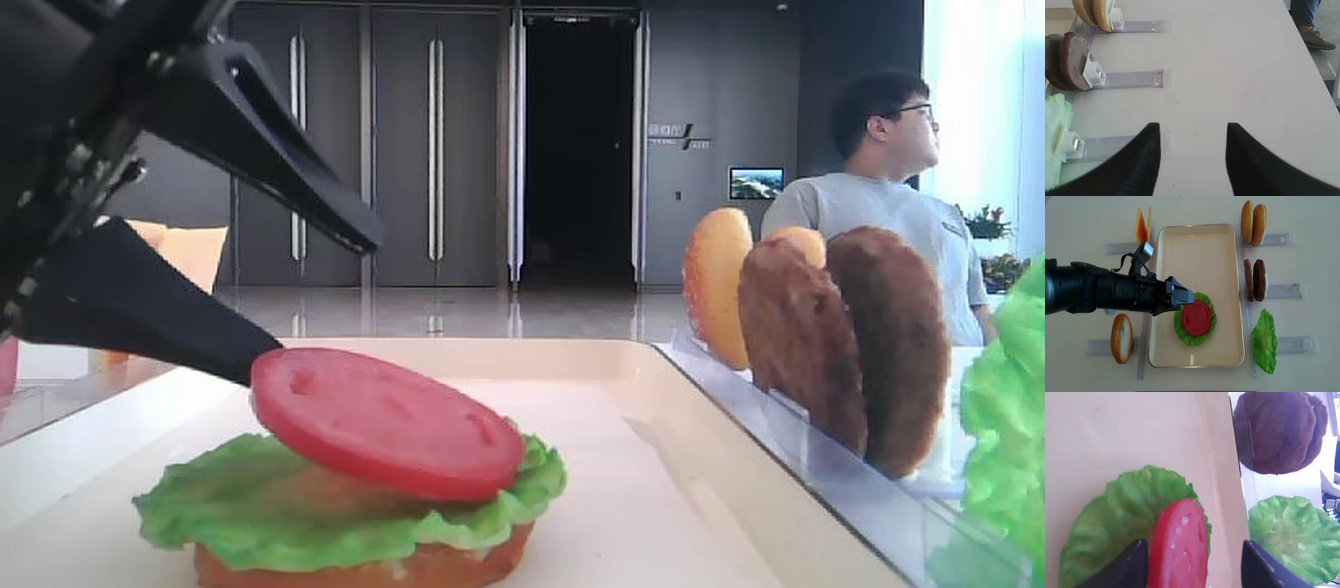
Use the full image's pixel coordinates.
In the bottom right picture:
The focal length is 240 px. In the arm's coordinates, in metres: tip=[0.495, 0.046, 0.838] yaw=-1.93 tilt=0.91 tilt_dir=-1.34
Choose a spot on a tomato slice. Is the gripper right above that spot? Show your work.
Tomato slice: pixel (1179, 559)
Spot straight below the gripper: (1178, 547)
Gap right in the picture ≈ 0.002 m
Gap up in the picture ≈ -0.007 m
Picture right, in the arm's axes = (cos(yaw), sin(yaw)) = (cos(-1.93), sin(-1.93)) = (-0.352, -0.936)
Picture up, in the arm's axes = (-sin(yaw), cos(yaw)) = (0.936, -0.352)
Move = gap right × picture right + gap up × picture up = 0.002 × (-0.352, -0.936) + (-0.007) × (0.936, -0.352) = (-0.007, 0.001) m
Goal = tip + move = (0.495, 0.046) + (-0.007, 0.001) = (0.488, 0.047) m
Distance to move = √((-0.007)² + 0.001²) = 0.007 m
Lined up (within 0.02 m)? 0.007 < 0.02, so yes
